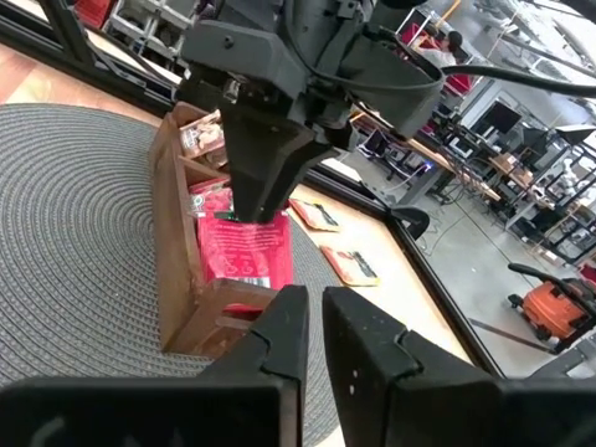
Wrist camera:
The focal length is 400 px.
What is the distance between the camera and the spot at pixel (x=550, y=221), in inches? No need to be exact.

165 inches

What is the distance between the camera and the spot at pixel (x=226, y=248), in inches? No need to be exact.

11 inches

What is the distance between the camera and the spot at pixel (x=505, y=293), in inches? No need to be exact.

144 inches

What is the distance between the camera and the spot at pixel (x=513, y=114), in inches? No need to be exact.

162 inches

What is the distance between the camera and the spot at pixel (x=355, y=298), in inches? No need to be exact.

4 inches

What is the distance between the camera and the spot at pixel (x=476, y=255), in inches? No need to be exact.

156 inches

